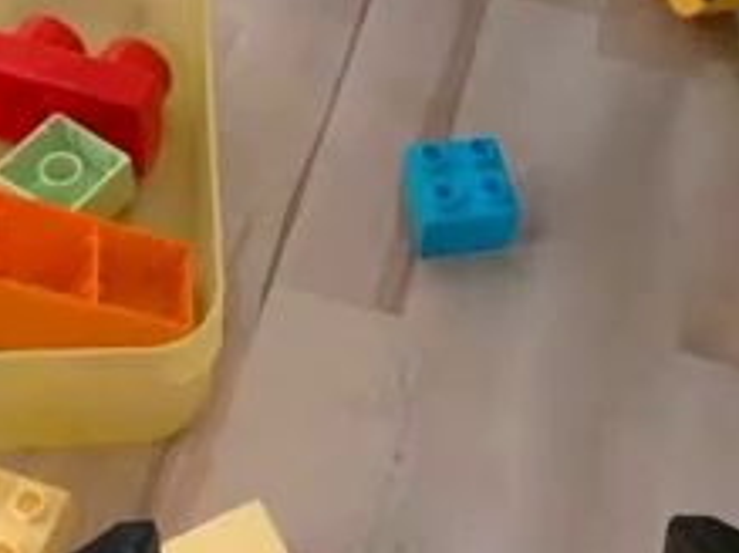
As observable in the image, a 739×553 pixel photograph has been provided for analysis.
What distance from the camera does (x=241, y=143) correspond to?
39.0 centimetres

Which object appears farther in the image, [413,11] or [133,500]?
[413,11]

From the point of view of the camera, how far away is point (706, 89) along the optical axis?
0.423 meters

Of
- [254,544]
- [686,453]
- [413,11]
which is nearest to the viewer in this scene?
[254,544]

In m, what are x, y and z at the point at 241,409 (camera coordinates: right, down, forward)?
(-0.040, 0.041, 0.333)

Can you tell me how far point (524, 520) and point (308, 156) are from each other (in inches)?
5.89

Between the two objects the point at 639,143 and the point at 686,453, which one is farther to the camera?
the point at 639,143

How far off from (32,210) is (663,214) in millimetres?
213

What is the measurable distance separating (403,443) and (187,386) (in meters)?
0.072

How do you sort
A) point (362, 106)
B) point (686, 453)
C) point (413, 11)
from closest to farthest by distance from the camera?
point (686, 453)
point (362, 106)
point (413, 11)

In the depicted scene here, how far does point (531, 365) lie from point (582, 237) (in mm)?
55

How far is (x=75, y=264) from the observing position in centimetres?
32.3

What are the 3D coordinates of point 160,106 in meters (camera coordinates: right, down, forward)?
(-0.071, -0.057, 0.373)

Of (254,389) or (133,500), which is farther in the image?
(254,389)

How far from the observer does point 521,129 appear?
40.4 cm

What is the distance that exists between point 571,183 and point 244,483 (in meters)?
0.160

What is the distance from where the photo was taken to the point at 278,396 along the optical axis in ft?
1.104

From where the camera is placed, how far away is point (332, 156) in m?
0.391

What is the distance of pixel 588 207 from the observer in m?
0.387

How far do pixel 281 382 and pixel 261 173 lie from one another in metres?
0.083

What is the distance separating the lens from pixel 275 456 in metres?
0.325

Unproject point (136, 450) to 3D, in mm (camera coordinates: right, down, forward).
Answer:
(-70, 52, 322)

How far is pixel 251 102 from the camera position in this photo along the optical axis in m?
0.402
